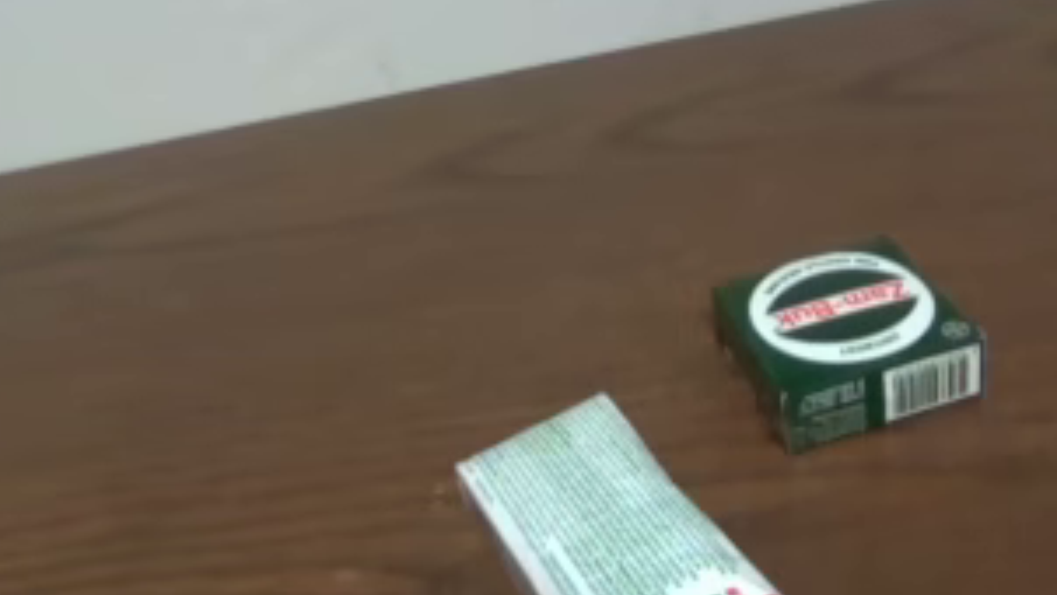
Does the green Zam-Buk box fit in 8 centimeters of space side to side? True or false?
true
